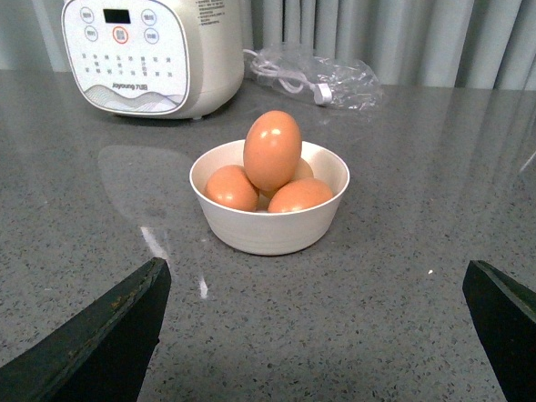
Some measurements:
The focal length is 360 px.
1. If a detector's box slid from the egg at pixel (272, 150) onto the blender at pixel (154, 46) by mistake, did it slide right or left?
left
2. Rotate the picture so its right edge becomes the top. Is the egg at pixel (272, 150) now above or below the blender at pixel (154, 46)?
above
